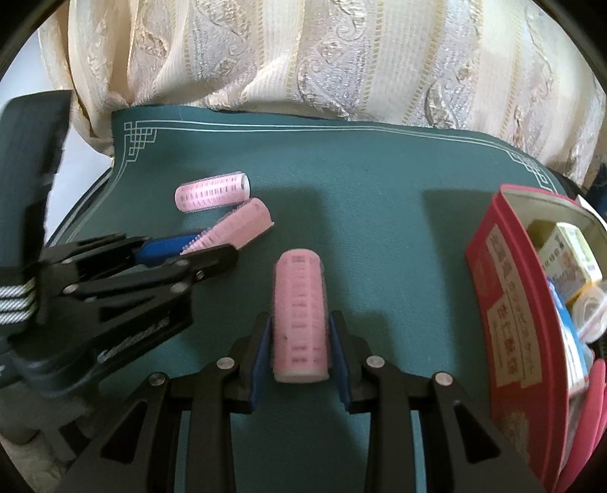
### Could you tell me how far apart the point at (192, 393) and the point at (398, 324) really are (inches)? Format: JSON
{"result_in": 4.3}

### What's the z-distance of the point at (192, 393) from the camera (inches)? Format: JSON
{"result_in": 2.5}

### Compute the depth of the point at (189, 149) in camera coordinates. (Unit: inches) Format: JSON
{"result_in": 12.5}

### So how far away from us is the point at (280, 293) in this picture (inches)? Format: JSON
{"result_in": 4.8}

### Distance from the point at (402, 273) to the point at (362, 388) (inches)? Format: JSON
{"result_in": 3.6}

